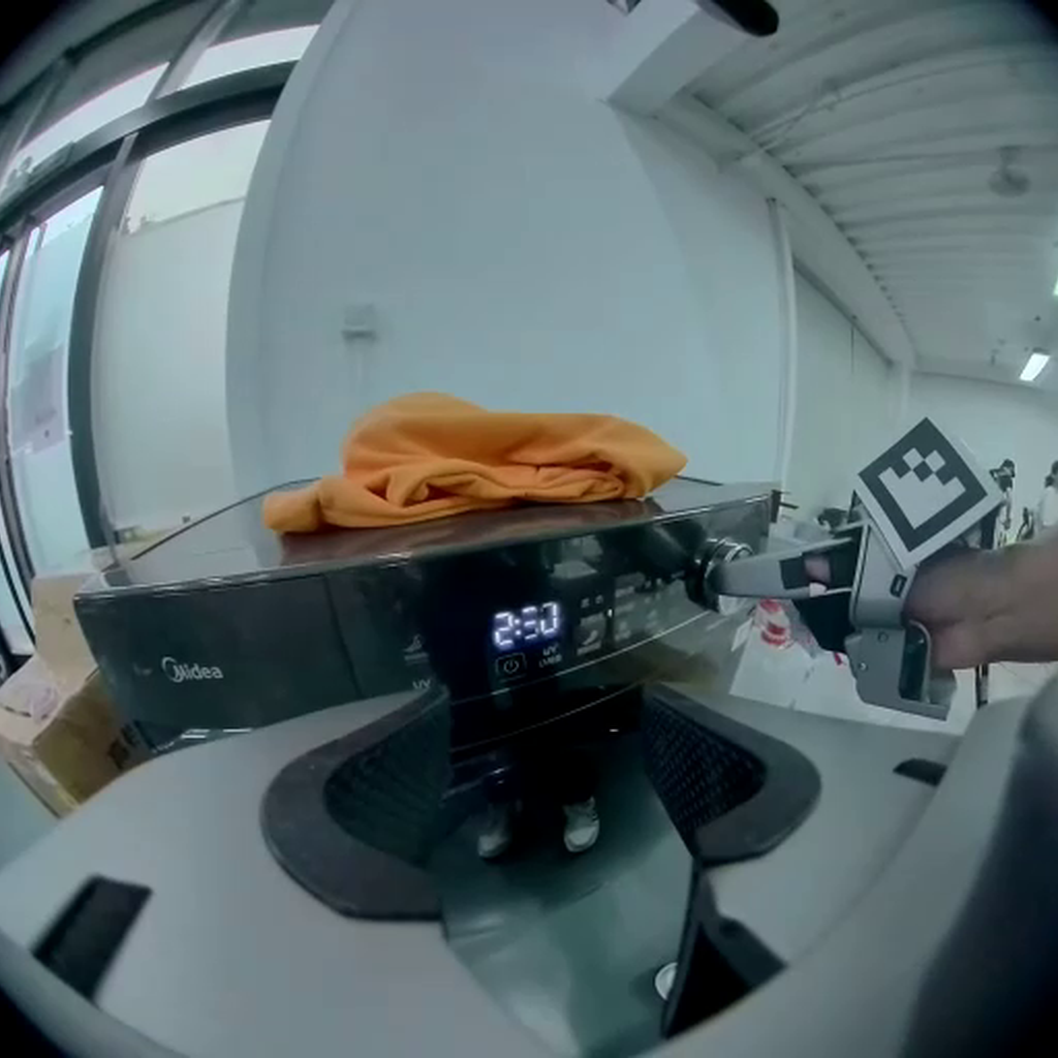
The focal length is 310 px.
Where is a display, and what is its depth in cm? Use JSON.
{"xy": [523, 627], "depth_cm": 17.4}
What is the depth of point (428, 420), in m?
0.201
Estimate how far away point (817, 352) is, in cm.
165.5
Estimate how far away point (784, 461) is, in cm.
149.4
